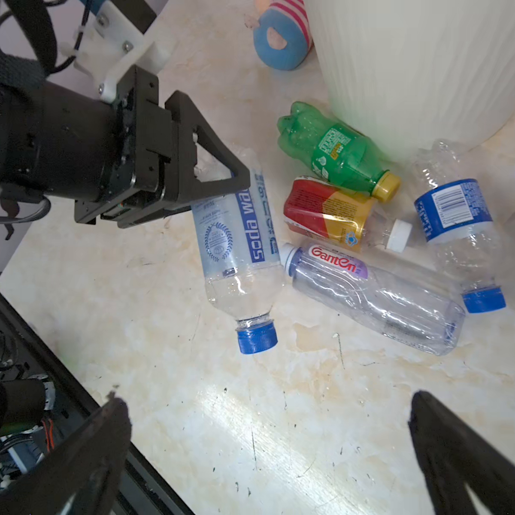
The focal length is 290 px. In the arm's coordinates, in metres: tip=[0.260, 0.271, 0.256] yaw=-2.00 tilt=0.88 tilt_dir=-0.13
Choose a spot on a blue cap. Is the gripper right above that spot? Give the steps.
Blue cap: at (256, 338)
Spot straight below the gripper: (341, 376)
Error right in the image ~ -0.049 m
Error up in the image ~ 0.030 m
Image right, in the arm's axes = (cos(yaw), sin(yaw)) = (cos(-2.00), sin(-2.00)) = (-0.416, -0.909)
Image up, in the arm's axes = (-sin(yaw), cos(yaw)) = (0.909, -0.416)
Move = error right * image right + error up * image up = -0.049 * (-0.416, -0.909) + 0.030 * (0.909, -0.416) = (0.048, 0.032) m
New position = tip + move = (0.260, 0.271) + (0.048, 0.032) = (0.308, 0.303) m
Distance to move = sqrt(0.048**2 + 0.032**2) = 0.058 m
Lined up (within 0.02 m)? 0.058 >= 0.02, so no
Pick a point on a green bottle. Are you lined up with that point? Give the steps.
Green bottle: at (337, 152)
Spot straight below the gripper: (341, 376)
Error right in the image ~ 0.023 m
Error up in the image ~ 0.215 m
Image right, in the arm's axes = (cos(yaw), sin(yaw)) = (cos(-2.00), sin(-2.00)) = (-0.416, -0.909)
Image up, in the arm's axes = (-sin(yaw), cos(yaw)) = (0.909, -0.416)
Move = error right * image right + error up * image up = 0.023 * (-0.416, -0.909) + 0.215 * (0.909, -0.416) = (0.186, -0.110) m
New position = tip + move = (0.260, 0.271) + (0.186, -0.110) = (0.446, 0.161) m
Distance to move = sqrt(0.186**2 + (-0.110)**2) = 0.216 m
Lined up (within 0.02 m)? 0.216 >= 0.02, so no
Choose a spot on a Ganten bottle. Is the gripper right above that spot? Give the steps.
Ganten bottle: at (372, 294)
Spot straight below the gripper: (341, 376)
Error right in the image ~ 0.041 m
Error up in the image ~ 0.069 m
Image right, in the arm's axes = (cos(yaw), sin(yaw)) = (cos(-2.00), sin(-2.00)) = (-0.416, -0.909)
Image up, in the arm's axes = (-sin(yaw), cos(yaw)) = (0.909, -0.416)
Move = error right * image right + error up * image up = 0.041 * (-0.416, -0.909) + 0.069 * (0.909, -0.416) = (0.046, -0.066) m
New position = tip + move = (0.260, 0.271) + (0.046, -0.066) = (0.306, 0.205) m
Distance to move = sqrt(0.046**2 + (-0.066)**2) = 0.080 m
Lined up (within 0.02 m)? 0.080 >= 0.02, so no
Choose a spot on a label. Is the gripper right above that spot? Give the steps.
Label: at (252, 222)
Spot straight below the gripper: (341, 376)
Error right in the image ~ -0.044 m
Error up in the image ~ 0.110 m
Image right, in the arm's axes = (cos(yaw), sin(yaw)) = (cos(-2.00), sin(-2.00)) = (-0.416, -0.909)
Image up, in the arm's axes = (-sin(yaw), cos(yaw)) = (0.909, -0.416)
Move = error right * image right + error up * image up = -0.044 * (-0.416, -0.909) + 0.110 * (0.909, -0.416) = (0.118, -0.006) m
New position = tip + move = (0.260, 0.271) + (0.118, -0.006) = (0.378, 0.265) m
Distance to move = sqrt(0.118**2 + (-0.006)**2) = 0.118 m
Lined up (within 0.02 m)? 0.118 >= 0.02, so no
